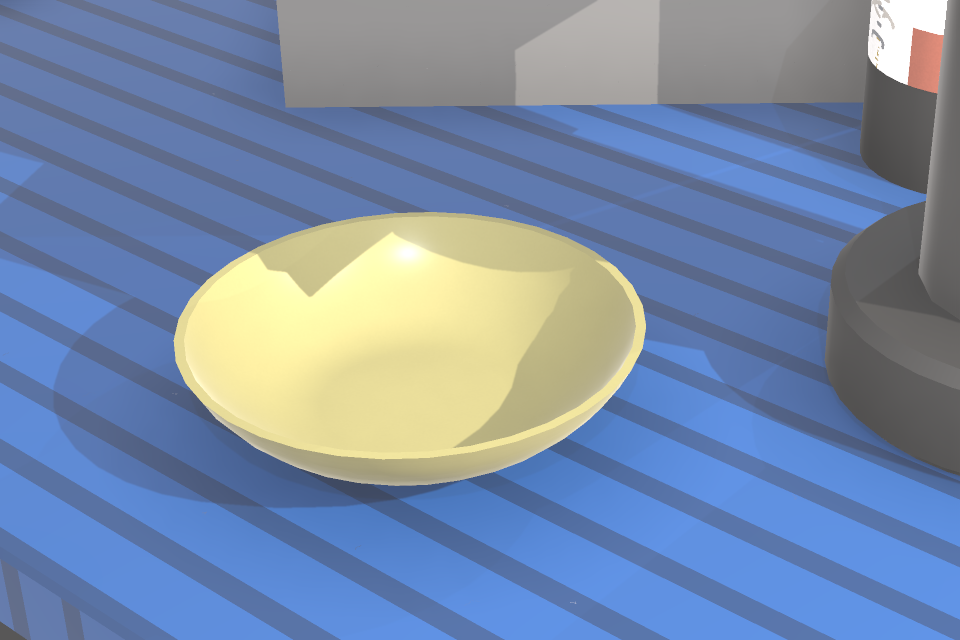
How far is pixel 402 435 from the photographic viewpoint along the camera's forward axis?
56.3 centimetres

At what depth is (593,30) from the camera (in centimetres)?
74.9

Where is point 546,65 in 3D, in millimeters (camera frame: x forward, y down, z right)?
(758, -101, 26)

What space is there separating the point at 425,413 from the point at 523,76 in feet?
0.748

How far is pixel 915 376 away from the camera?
21.10 inches

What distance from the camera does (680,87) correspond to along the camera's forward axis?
760 millimetres

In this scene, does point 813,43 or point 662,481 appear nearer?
point 662,481

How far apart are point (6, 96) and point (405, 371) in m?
0.281

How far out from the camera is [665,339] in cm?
61.3

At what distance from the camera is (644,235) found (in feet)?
2.204

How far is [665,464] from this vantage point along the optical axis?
21.81 inches

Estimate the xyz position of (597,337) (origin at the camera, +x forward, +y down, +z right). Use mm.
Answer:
(580, 5, 36)

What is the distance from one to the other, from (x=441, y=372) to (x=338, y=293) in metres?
0.047

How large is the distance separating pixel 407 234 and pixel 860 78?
23.1 centimetres

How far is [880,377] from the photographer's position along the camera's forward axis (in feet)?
1.798

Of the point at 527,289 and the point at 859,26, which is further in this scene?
the point at 859,26

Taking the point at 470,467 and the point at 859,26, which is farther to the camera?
the point at 859,26
